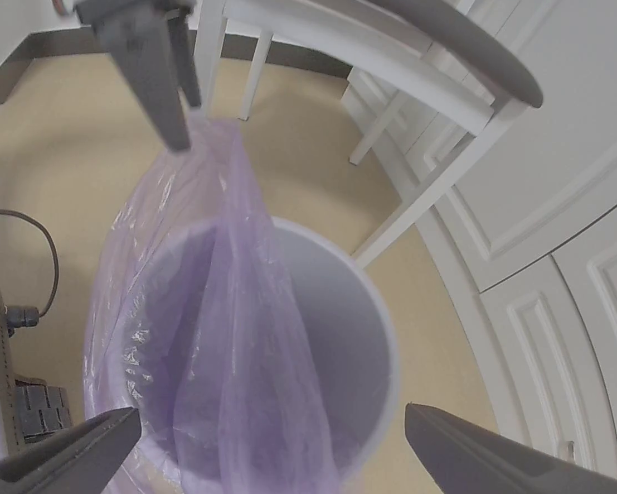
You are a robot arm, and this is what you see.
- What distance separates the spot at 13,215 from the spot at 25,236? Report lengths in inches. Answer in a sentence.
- distance from the spot at 13,215 to the spot at 25,236 is roughly 2.5 inches
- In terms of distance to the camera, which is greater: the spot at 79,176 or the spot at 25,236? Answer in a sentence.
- Checking the spot at 79,176 against the spot at 25,236, the farther from the camera turns out to be the spot at 79,176.
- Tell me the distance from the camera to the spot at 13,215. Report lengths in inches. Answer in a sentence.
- The spot at 13,215 appears at a camera distance of 14.1 inches.
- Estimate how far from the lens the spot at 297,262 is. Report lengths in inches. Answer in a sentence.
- Along the camera's viewing axis, the spot at 297,262 is 11.4 inches out.
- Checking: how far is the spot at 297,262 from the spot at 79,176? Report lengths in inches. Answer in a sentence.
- The spot at 79,176 lies at a distance from the spot at 297,262 of about 19.4 inches.
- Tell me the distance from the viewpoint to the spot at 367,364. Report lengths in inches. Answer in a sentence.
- Relative to the camera, the spot at 367,364 sits at a depth of 9.9 inches.
